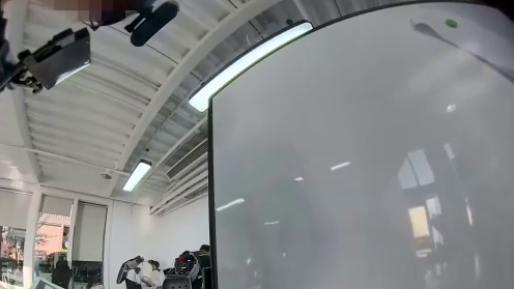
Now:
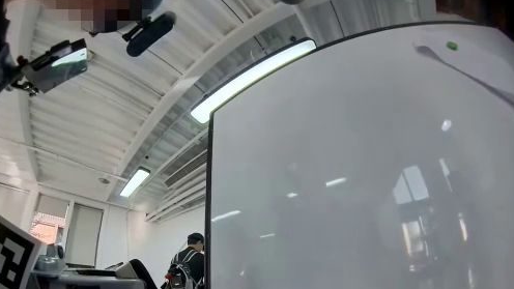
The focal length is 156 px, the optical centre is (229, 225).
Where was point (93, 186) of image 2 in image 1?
[96, 183]
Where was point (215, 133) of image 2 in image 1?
[214, 120]
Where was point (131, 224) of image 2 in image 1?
[135, 218]
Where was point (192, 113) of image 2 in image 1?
[190, 102]
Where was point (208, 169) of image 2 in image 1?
[210, 158]
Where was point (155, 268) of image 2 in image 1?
[162, 260]
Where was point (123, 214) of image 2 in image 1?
[128, 209]
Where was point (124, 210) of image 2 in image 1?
[128, 205]
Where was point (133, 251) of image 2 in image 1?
[139, 244]
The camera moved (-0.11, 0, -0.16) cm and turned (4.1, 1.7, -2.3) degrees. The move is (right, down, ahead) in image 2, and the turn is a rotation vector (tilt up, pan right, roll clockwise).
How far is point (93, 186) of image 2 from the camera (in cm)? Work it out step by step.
Same point in image 1: (96, 183)
Lens distortion: too large to triangulate
Depth by eye ~ 282.3 cm
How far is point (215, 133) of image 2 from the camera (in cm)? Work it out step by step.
Same point in image 1: (214, 120)
Lens distortion: too large to triangulate
Depth by eye ~ 44.3 cm
